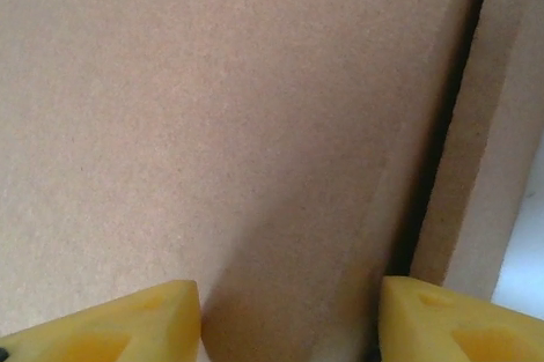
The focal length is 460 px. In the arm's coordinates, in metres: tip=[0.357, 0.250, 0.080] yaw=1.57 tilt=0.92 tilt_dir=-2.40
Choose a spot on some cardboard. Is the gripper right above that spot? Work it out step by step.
Cardboard: pixel (199, 88)
Where the gripper would land: (289, 302)
Gap right in the picture: about -0.031 m
Gap up in the picture: about 0.052 m
Picture right, in the arm's axes = (cos(yaw), sin(yaw)) = (cos(1.57), sin(1.57)) = (0.001, 1.000)
Picture up, in the arm's axes = (-sin(yaw), cos(yaw)) = (-1.000, 0.001)
Move = gap right * picture right + gap up * picture up = -0.031 * (0.001, 1.000) + 0.052 * (-1.000, 0.001) = (-0.052, -0.031) m
Goal = tip + move = (0.357, 0.250) + (-0.052, -0.031) = (0.305, 0.219) m
Length of the move = sqrt((-0.052)^2 + (-0.031)^2) = 0.061 m
Lined up (within 0.02 m)? 0.061 >= 0.02, so no
